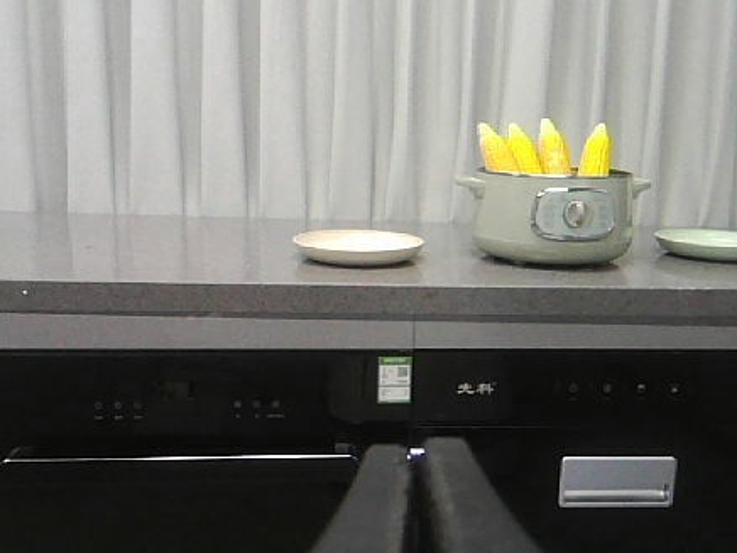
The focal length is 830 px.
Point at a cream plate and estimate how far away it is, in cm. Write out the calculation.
Pixel: (335, 251)
Endpoints: (298, 247), (420, 247)
Apparent size = 420 - 298 = 122 px
Actual size ~ 17.4 cm
Distance = focal length * actual size / apparent size = 830 * 17.4 / 122 = 118.4 cm
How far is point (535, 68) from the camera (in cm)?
164.6
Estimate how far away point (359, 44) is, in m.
1.626
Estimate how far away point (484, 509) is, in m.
0.097
